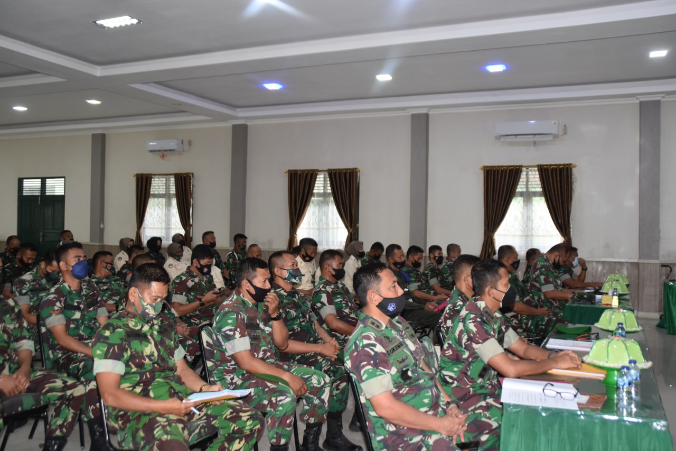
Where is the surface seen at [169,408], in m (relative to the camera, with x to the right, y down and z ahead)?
(-0.73, 0.79, 2.41)

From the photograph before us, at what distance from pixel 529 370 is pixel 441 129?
7.35 metres

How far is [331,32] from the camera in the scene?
20.3 feet

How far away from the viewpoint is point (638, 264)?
8531 millimetres

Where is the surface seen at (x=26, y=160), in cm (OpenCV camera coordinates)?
(-732, -153, 1312)

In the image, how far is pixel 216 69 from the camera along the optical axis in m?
7.27

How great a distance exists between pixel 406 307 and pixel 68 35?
191 inches

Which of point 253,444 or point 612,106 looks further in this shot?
point 612,106

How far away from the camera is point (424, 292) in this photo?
6.66 m

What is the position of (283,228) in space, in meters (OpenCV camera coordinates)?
(-1.04, 0.05, 10.64)

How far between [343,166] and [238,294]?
713 centimetres

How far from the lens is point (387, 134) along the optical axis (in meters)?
9.84

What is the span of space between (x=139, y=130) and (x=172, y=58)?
513 centimetres

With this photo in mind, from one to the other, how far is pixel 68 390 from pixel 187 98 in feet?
22.3

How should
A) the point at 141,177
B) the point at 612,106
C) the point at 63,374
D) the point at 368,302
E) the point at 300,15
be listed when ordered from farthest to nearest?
the point at 141,177 → the point at 612,106 → the point at 300,15 → the point at 63,374 → the point at 368,302

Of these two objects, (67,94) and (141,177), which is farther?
(141,177)

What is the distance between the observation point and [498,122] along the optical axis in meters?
9.09

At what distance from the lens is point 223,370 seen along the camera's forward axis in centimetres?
315

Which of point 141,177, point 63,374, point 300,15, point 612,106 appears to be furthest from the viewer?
point 141,177

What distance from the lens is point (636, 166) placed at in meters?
8.55

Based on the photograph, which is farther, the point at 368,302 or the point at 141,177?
the point at 141,177

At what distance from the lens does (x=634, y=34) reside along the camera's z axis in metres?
5.80

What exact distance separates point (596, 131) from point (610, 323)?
577 centimetres
